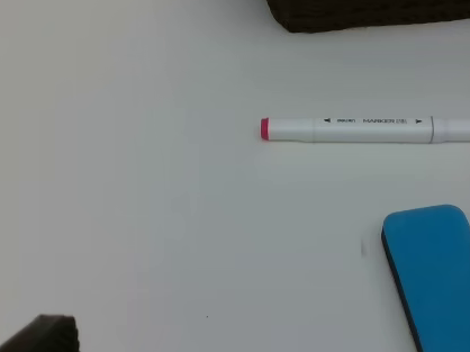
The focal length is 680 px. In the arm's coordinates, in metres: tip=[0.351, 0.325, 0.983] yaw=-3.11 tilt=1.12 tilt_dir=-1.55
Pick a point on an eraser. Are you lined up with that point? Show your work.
Eraser: at (450, 296)
Where the gripper would land if it went straight down: below the picture
Error right in the picture ≈ 0.094 m
Error up in the picture ≈ 0.130 m
Picture right, in the arm's axes = (cos(yaw), sin(yaw)) = (cos(-3.11), sin(-3.11)) = (-1.000, -0.032)
Picture up, in the arm's axes = (-sin(yaw), cos(yaw)) = (0.032, -1.000)
Move = error right · picture right + error up · picture up = 0.094 · (-1.000, -0.032) + 0.130 · (0.032, -1.000) = (-0.090, -0.133) m
New position = tip + move = (0.351, 0.325) + (-0.090, -0.133) = (0.261, 0.192) m
Length of the move = √((-0.090)² + (-0.133)²) = 0.161 m
Lined up (within 0.02 m)? 0.161 ≥ 0.02, so no
